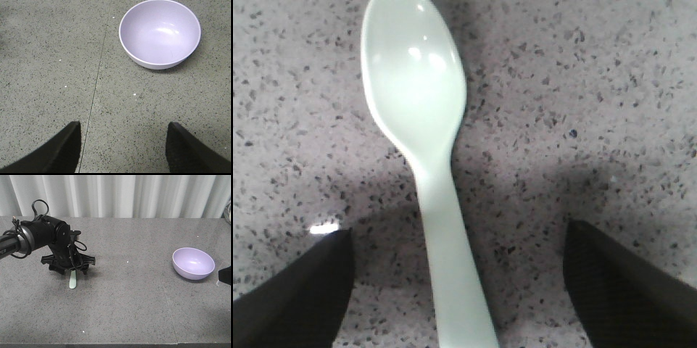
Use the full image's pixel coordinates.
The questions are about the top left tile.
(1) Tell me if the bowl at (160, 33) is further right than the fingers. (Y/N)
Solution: Y.
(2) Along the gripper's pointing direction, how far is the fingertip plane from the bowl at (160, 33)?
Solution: 28.8 centimetres.
